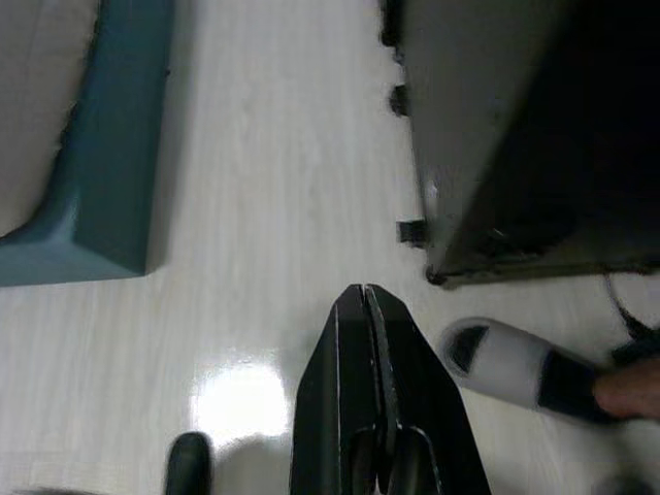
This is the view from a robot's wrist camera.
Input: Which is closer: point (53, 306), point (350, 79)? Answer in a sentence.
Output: The nearer to the camera, of point (53, 306) and point (350, 79), is point (53, 306).
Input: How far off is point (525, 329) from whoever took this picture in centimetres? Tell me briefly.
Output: The depth at point (525, 329) is 66.5 cm.
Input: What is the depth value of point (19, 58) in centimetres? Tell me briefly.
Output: From the lens, point (19, 58) is about 55.3 cm away.
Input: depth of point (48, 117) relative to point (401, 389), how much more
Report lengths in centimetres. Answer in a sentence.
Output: From the camera, point (48, 117) is more distant than point (401, 389) by 52.4 cm.
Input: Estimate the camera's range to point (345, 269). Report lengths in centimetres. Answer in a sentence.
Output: Seen from the camera, point (345, 269) lies at a depth of 73.3 cm.
